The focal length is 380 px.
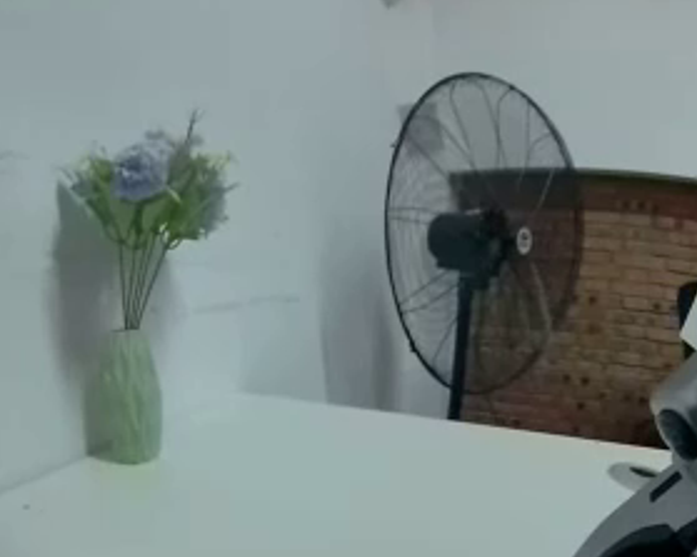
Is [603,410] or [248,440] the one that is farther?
[603,410]

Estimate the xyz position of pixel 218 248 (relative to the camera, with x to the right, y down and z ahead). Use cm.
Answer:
(-17.6, -4.7, 51.7)

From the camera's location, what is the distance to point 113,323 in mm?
344

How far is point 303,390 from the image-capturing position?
0.715 meters

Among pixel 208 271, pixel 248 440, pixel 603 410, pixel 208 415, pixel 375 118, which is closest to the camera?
pixel 248 440

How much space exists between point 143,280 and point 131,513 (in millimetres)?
203

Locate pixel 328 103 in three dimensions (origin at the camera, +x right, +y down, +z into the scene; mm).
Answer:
(-38, -416, 921)

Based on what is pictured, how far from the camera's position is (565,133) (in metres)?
1.493

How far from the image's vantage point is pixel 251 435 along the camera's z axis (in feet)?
1.198

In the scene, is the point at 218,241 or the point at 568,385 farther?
the point at 568,385

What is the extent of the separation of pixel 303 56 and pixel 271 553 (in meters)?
0.907

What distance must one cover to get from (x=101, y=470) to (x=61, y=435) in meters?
0.054

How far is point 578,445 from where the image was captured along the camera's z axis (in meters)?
0.362

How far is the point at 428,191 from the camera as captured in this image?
2.976ft

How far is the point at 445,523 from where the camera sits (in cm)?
22.8

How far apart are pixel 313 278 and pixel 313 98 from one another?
0.399 metres

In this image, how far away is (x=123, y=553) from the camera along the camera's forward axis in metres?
0.162

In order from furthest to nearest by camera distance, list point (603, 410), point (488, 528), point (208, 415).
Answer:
point (603, 410)
point (208, 415)
point (488, 528)

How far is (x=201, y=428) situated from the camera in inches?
14.83

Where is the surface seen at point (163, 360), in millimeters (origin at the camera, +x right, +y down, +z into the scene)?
(-214, 88, 400)

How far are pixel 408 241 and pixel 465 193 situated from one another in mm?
288

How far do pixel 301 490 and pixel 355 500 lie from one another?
45 millimetres

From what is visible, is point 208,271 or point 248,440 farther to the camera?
point 208,271
